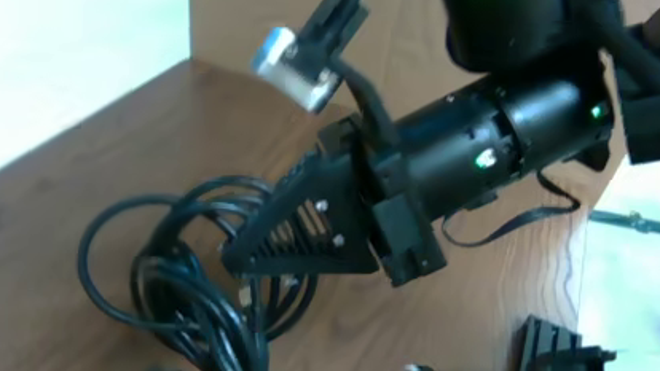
Question: Along the camera's depth axis, how much farther is the spot at (606, 230) than the spot at (370, 265) (centimeters)?
Answer: about 197.8 cm

